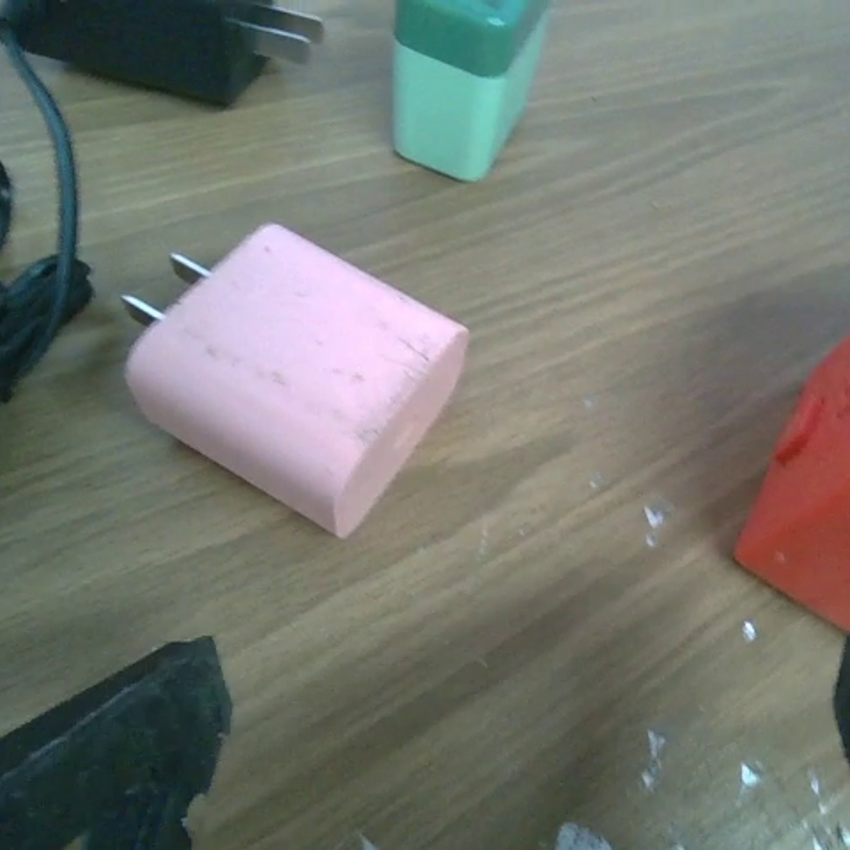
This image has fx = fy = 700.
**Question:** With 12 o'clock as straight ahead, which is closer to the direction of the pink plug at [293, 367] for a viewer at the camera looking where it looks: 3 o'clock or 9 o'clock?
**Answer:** 9 o'clock

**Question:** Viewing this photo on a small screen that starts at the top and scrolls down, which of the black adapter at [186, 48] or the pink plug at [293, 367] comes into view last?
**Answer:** the pink plug

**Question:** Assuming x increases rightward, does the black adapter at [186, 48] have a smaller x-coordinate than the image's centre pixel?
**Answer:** yes

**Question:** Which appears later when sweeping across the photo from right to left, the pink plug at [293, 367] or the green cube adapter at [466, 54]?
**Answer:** the pink plug

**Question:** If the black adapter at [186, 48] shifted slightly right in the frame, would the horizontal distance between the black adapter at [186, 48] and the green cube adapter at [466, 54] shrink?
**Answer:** yes

